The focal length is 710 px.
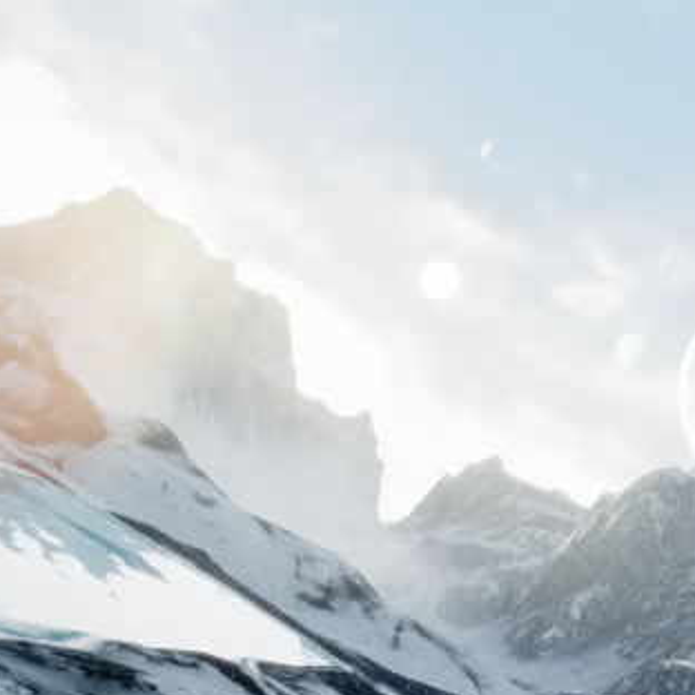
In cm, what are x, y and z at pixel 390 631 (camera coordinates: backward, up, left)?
(-3314, -1225, -159)

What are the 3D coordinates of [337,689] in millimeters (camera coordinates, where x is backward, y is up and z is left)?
(-15576, -6963, 359)

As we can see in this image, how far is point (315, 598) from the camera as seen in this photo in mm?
32052

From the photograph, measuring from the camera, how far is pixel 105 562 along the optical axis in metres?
18.1

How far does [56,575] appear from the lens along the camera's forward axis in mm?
14485

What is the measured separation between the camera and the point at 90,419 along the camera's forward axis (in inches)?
1367

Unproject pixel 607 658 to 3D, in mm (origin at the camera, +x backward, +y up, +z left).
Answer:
(-50717, -19718, -16250)

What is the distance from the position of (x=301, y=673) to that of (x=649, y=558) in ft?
159

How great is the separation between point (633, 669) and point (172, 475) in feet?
106

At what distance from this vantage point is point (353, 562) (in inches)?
2599

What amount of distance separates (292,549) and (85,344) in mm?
48504

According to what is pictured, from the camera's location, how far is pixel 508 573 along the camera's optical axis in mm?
62213

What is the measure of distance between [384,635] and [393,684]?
7238 mm

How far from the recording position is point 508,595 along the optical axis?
60.0 m

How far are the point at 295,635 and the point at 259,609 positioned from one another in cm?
152

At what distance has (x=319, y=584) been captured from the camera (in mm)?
33057

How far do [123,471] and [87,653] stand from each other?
81.4 feet

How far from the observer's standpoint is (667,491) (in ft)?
204
